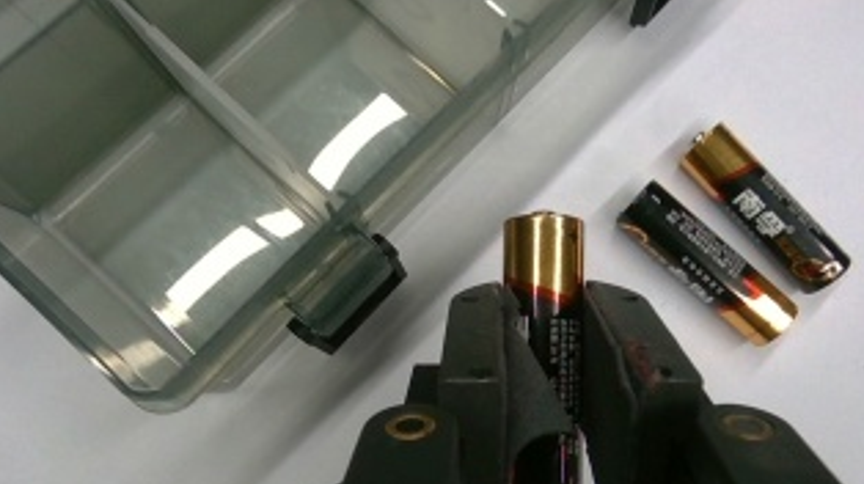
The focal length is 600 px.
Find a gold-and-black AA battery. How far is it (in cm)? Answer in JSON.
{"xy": [722, 163], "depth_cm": 21.7}
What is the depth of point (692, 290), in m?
0.21
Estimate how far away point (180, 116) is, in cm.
20.6
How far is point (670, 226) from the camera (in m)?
0.20
